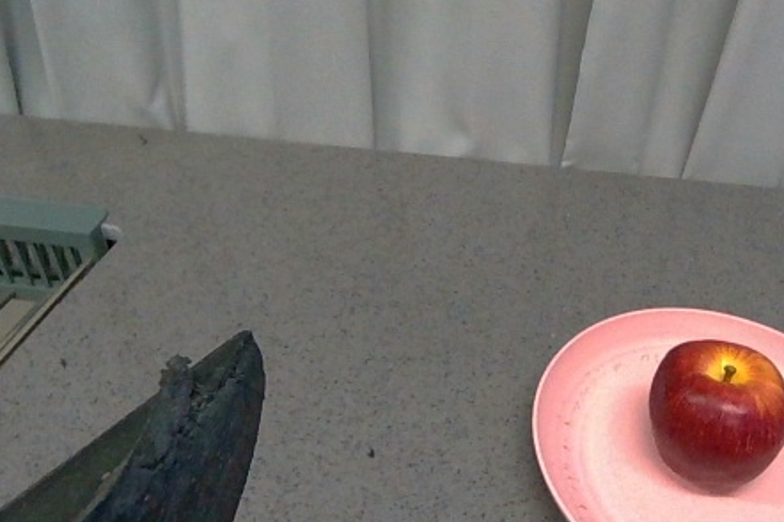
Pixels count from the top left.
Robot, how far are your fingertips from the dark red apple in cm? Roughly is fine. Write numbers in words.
Thirty-one centimetres.
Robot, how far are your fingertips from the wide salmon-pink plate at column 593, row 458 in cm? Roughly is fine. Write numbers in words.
Thirty-five centimetres.
